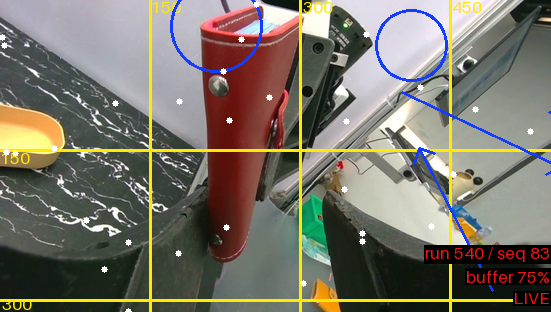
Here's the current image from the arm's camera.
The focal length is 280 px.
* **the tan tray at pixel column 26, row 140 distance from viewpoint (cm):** 46.9
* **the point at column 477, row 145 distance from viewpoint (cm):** 275.5
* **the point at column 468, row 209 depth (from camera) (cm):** 247.8
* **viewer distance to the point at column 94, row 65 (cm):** 73.4
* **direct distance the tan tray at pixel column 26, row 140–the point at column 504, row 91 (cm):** 377.4
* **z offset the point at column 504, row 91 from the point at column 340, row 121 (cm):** 205.8
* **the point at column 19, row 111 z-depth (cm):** 46.2
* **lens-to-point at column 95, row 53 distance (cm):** 72.0
